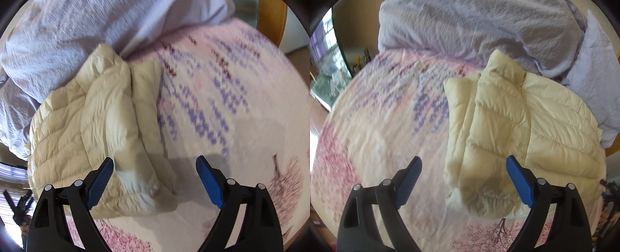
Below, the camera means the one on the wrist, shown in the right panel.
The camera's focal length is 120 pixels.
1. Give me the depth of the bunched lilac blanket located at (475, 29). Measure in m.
0.189
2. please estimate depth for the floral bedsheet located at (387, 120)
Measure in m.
0.167
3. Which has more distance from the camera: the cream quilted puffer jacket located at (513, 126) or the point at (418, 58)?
point at (418, 58)
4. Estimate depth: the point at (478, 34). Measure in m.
0.193
